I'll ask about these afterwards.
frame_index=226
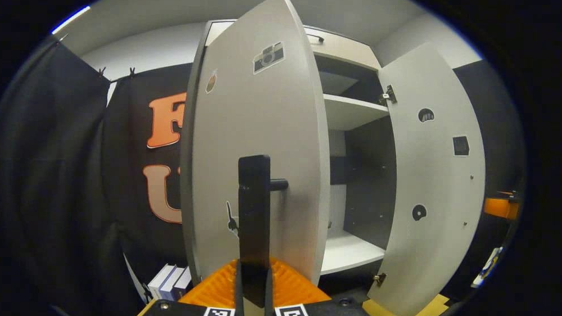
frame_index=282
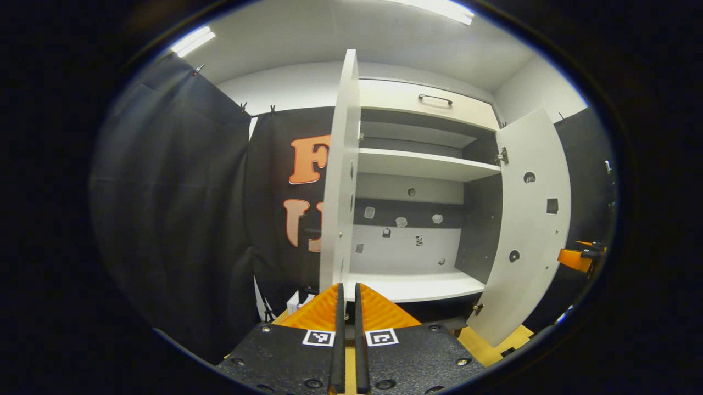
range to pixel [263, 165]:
94.0 cm
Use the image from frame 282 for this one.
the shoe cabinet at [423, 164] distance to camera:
44.9 cm
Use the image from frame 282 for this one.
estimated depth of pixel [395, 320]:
7.7 cm
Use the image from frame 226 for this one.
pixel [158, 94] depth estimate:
72.8 cm
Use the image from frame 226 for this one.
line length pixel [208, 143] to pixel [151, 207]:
73.9 cm
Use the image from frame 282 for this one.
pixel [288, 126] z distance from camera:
95.3 cm
